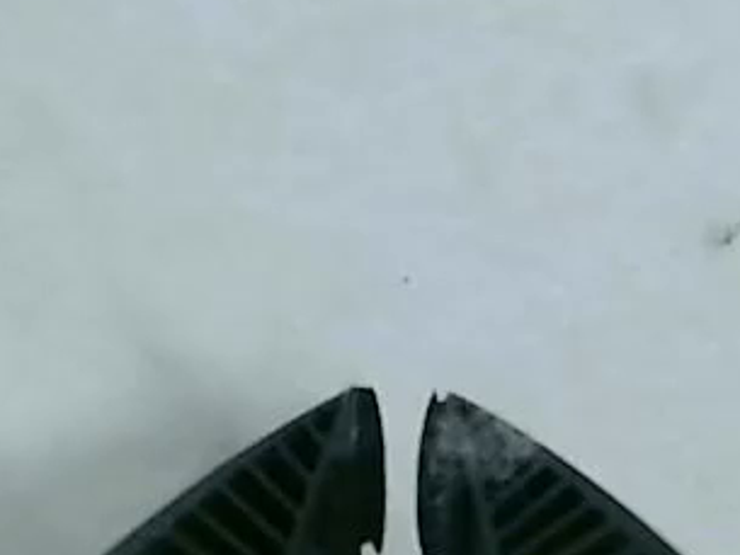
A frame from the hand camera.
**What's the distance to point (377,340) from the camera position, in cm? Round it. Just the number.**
16

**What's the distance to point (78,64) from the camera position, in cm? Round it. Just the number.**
15

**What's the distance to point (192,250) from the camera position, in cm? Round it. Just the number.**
15

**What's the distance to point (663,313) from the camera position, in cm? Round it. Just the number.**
17

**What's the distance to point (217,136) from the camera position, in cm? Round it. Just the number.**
15

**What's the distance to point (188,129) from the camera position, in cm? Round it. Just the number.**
15

